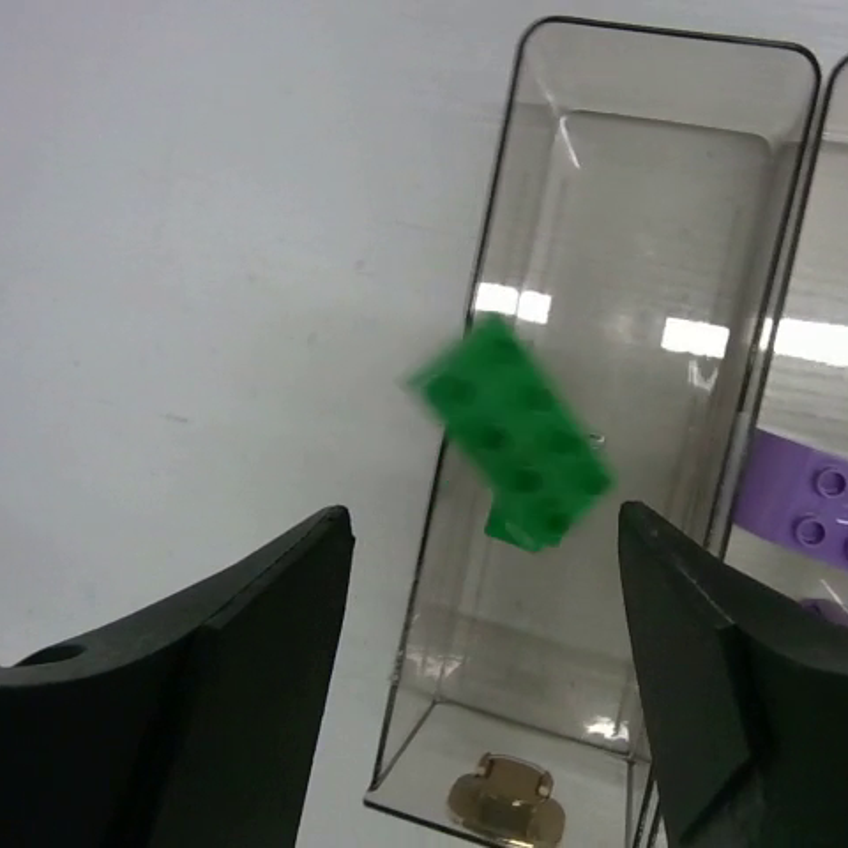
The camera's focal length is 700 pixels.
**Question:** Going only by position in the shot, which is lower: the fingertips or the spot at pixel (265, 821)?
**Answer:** In the shot, the spot at pixel (265, 821) appears lower than the fingertips.

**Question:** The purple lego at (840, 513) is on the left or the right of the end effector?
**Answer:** My answer: right.

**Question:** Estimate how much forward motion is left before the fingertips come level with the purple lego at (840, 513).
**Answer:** Roughly 3.4 centimetres ahead of the tips.

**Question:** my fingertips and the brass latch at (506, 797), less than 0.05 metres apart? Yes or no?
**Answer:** no

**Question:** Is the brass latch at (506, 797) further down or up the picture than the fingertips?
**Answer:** In the picture, the brass latch at (506, 797) appears further down.

